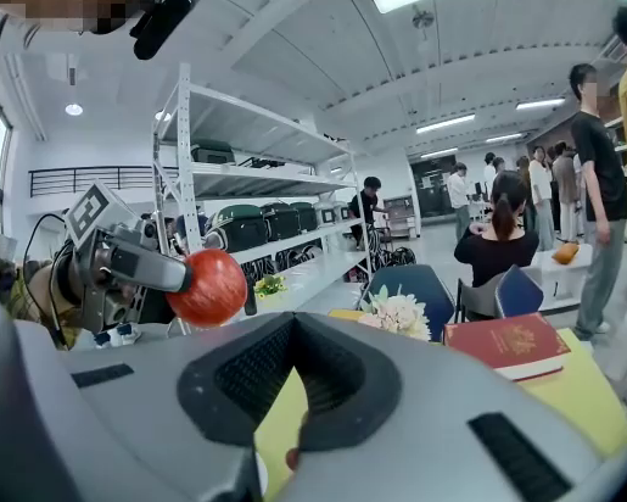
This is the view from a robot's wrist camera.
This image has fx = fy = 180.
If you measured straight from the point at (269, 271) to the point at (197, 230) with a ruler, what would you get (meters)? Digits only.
2.08
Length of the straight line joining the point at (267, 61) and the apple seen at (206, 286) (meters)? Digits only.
2.43
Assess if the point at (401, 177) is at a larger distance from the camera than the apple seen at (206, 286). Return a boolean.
True
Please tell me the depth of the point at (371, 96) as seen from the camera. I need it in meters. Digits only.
2.21
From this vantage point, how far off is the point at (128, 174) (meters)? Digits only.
3.90
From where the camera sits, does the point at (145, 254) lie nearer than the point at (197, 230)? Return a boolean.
True
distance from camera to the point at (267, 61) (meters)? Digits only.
1.34
